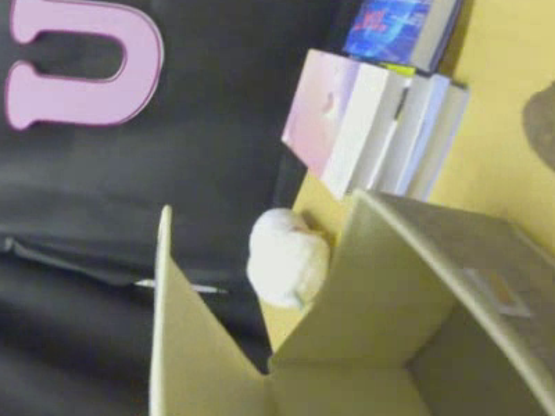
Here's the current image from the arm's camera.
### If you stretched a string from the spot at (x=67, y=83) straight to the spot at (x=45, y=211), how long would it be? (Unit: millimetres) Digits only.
340

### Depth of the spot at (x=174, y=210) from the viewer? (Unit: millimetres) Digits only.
979

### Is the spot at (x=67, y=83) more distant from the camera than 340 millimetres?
Yep.

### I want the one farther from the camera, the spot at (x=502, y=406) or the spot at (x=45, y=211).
spot at (x=45, y=211)

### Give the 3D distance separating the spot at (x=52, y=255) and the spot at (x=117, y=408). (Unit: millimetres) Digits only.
460

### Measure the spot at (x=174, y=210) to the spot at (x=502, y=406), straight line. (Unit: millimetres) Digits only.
809

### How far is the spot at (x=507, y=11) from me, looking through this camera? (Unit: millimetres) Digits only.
397

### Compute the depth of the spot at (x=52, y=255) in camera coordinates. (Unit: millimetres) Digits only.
957

